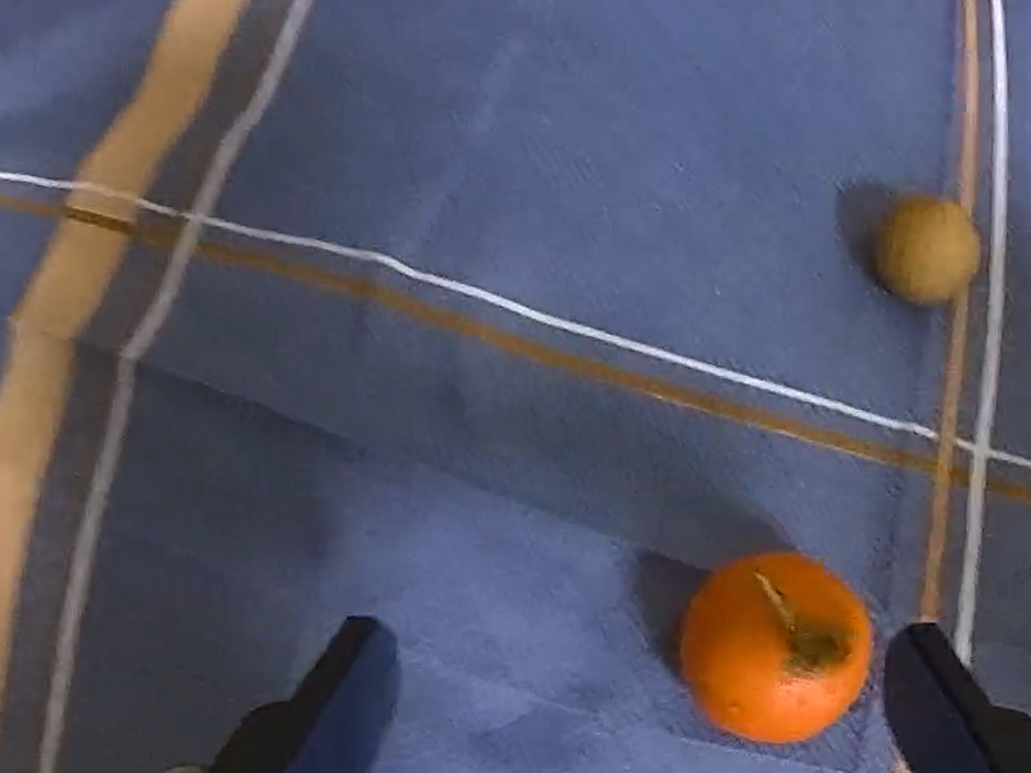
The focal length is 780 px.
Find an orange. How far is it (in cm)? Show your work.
Location: (772, 642)
Opposite edges: (718, 724), (831, 573)
Span in the image = √((831 - 718)² + (724 - 573)²) = 189 px
Real span ≈ 3.4 cm
Depth = focal length × real span / span in the image = 780 × 3.4 / 189 = 14.0 cm
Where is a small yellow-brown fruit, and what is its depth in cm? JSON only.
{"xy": [927, 248], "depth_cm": 16.4}
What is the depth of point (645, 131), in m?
0.185
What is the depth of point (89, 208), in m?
0.169
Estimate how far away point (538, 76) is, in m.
0.187
